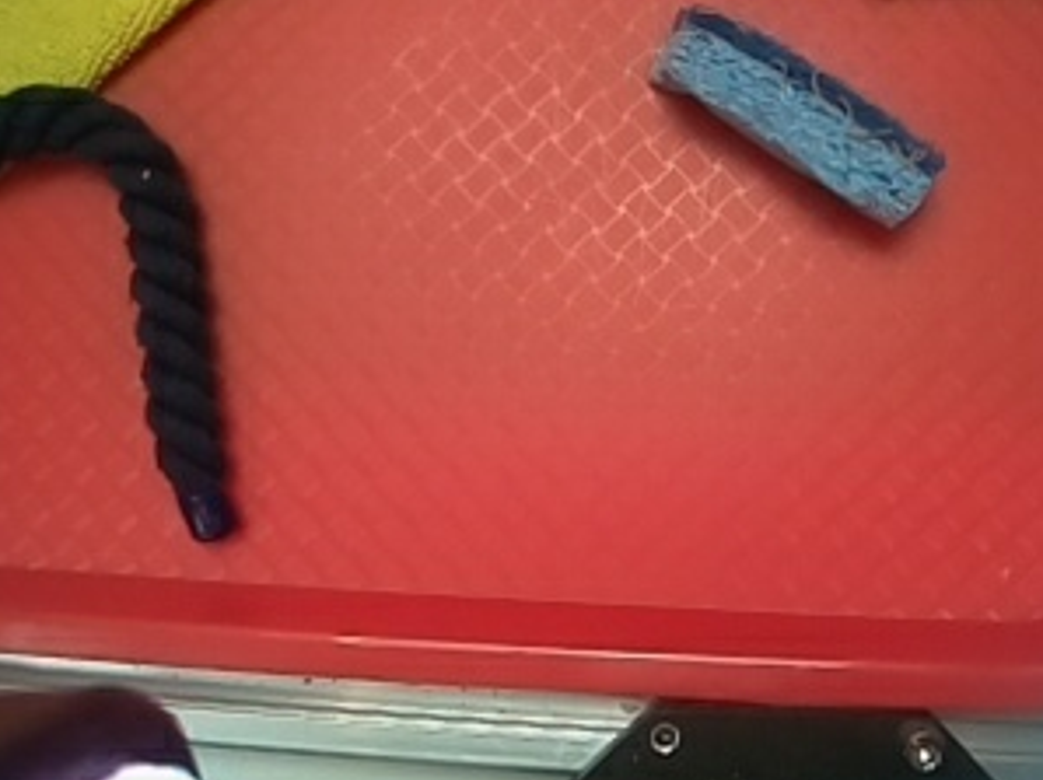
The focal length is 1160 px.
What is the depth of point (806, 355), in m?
0.288
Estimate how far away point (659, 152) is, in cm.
29.4
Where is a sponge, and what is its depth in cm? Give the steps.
Position in the image: (803, 117)
Opposite edges: (670, 34), (928, 196)
Size in pixels = sqrt((928 - 670)^2 + (196 - 34)^2) = 305 px
Actual size: about 7.2 cm
Distance from the camera = focal length * actual size / size in pixels = 1160 * 7.2 / 305 = 27.4 cm
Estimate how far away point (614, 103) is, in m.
0.296
